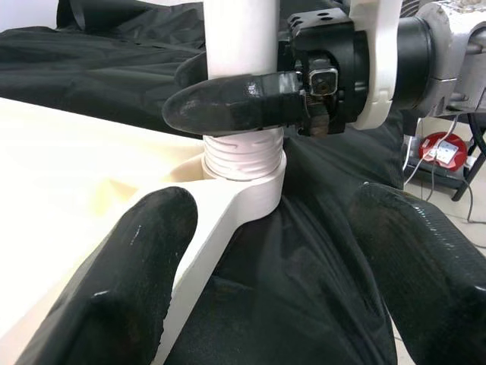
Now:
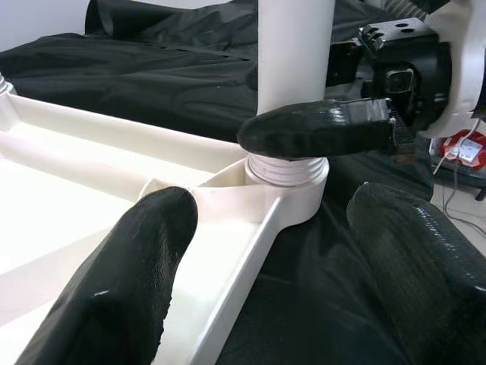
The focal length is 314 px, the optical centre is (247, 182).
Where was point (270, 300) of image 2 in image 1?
[228, 307]
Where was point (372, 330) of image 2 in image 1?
[332, 337]
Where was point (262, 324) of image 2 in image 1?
[217, 333]
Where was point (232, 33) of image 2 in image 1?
hidden
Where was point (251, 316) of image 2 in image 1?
[206, 325]
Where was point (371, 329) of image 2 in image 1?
[331, 336]
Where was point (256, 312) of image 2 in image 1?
[212, 320]
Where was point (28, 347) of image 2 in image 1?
on the gripper
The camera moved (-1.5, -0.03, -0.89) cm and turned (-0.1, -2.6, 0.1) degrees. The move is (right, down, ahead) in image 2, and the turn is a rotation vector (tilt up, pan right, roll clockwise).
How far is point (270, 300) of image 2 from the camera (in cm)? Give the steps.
In image 1: (228, 307)
Lens distortion: small
Corrected for the turn = (228, 307) rotated by (0.1, 2.6, -0.1) degrees = (242, 306)
Shift in x = 242 − 270 = -28 px
Pixels from centre = 242 − 247 = -5 px
Depth = (focal length × move right − pixels from centre × move ahead) / shift = (314 × (-1.5) − (-5) × (-0.89)) / (-28) = (-471 − 4.45) / (-28) = -475.45 / (-28) = 17.0 cm
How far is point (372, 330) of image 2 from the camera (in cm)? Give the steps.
In image 1: (332, 337)
Lens distortion: small
Corrected for the turn = (332, 337) rotated by (0.1, 2.6, -0.1) degrees = (348, 338)
Shift in x = 348 − 372 = -24 px
Pixels from centre = 348 − 247 = 101 px
Depth = (focal length × move right − pixels from centre × move ahead) / shift = (314 × (-1.5) − 101 × (-0.89)) / (-24) = (-471 − (-89.89)) / (-24) = -381.11 / (-24) = 15.9 cm
